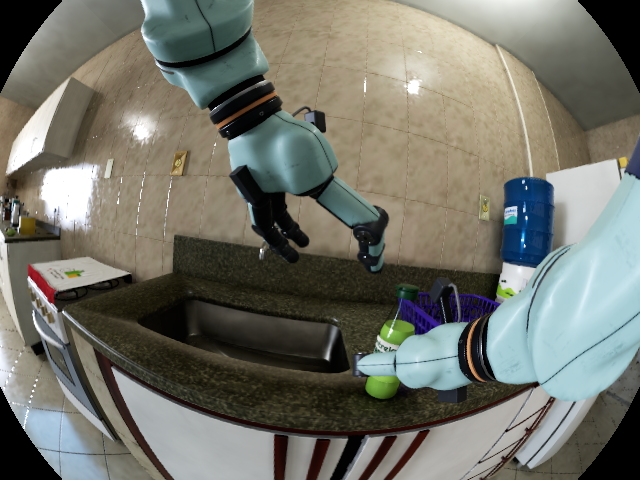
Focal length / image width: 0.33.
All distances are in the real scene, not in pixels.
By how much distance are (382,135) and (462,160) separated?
41.0cm

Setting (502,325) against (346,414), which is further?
(346,414)

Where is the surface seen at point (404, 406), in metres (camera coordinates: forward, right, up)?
(0.237, 0.130, -0.256)

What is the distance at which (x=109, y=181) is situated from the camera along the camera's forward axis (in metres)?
0.75

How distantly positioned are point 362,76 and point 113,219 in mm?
1466

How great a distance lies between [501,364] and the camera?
8.6cm

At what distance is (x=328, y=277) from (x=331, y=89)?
2.598 feet

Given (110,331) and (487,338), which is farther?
(110,331)

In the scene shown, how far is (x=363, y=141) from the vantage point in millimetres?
773

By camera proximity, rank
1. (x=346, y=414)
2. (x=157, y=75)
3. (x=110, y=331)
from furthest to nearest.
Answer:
(x=157, y=75) → (x=110, y=331) → (x=346, y=414)

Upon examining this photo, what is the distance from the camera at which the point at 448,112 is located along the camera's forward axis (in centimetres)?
77.2

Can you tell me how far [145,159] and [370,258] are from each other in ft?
3.78

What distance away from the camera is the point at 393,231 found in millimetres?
790

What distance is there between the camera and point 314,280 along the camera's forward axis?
0.77m

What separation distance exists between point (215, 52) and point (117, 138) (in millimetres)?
1379

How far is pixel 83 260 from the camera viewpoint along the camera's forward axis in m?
0.64

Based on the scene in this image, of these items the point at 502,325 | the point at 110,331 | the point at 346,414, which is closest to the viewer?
the point at 502,325

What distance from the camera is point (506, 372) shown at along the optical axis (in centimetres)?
8.2

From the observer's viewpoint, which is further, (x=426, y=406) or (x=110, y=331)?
(x=110, y=331)

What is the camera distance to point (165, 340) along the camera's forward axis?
31.0cm

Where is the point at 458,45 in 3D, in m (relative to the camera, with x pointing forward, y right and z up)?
(0.749, 0.911, 1.279)

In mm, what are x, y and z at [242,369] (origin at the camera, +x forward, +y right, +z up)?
(301, -133, -223)

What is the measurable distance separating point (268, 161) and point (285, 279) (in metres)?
0.66
